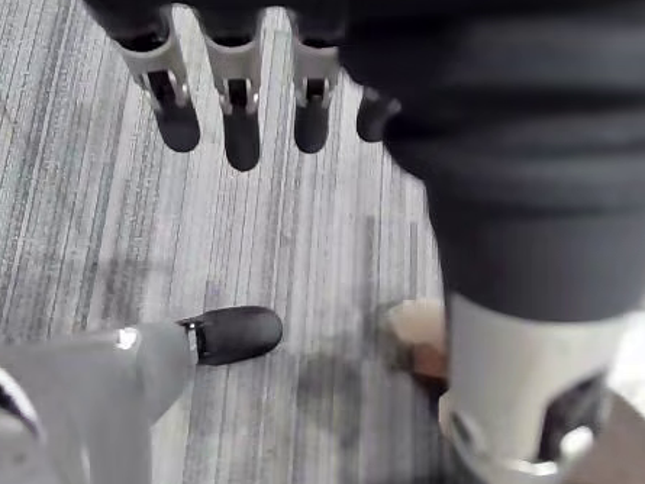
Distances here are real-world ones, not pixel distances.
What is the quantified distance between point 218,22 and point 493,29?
0.066m

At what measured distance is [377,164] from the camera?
66.7 cm

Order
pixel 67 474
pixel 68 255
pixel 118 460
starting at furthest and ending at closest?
pixel 68 255, pixel 118 460, pixel 67 474

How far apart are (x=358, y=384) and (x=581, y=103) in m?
0.594

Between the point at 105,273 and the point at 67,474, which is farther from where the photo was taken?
the point at 105,273

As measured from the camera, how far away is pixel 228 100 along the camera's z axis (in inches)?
5.85

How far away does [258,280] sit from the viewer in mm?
593

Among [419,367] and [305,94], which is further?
[419,367]

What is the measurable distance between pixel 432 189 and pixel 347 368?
0.571 meters

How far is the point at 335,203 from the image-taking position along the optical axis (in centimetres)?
63.9

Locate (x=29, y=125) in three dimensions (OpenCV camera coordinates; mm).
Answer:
(-393, -157, 552)

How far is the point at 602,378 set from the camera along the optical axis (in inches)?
3.51

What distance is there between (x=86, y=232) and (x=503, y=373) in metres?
0.575

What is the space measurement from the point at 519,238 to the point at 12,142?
2.176ft

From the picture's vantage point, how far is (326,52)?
0.431 feet

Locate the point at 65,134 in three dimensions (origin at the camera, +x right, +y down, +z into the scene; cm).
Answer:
(-34.7, -14.6, 56.1)

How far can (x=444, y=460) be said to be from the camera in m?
0.628

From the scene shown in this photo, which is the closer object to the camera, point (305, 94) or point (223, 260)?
point (305, 94)

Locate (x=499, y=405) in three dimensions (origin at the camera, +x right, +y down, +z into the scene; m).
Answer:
(0.035, 0.033, 0.094)

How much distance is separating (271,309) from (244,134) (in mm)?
452

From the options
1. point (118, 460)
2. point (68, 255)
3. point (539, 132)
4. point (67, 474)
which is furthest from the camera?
point (68, 255)

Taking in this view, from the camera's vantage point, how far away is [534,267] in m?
0.065

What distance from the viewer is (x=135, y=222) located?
565 mm
